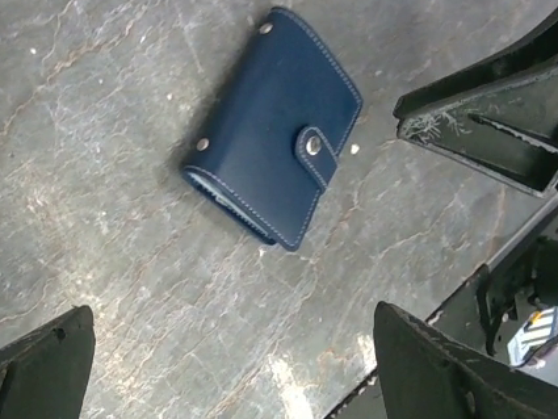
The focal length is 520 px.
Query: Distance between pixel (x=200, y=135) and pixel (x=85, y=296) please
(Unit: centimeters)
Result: 9.5 centimeters.
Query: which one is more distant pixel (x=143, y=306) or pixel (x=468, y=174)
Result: Pixel (x=468, y=174).
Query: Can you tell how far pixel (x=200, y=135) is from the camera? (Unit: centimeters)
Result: 25.5 centimeters.
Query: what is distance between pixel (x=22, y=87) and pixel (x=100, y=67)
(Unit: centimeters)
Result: 3.4 centimeters.
